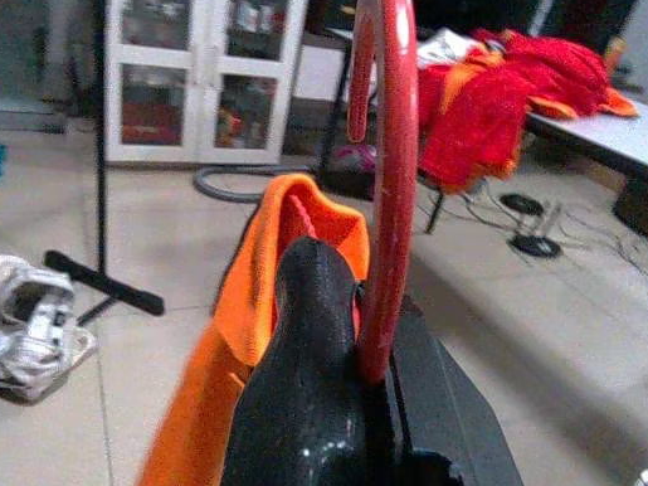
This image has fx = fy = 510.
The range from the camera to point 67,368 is 36.7 in.
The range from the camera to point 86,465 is 32.9 in.
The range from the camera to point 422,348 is 2.8 in.
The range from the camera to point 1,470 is 31.4 in.
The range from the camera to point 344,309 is 2.9 in.
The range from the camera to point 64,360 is 36.5 in.
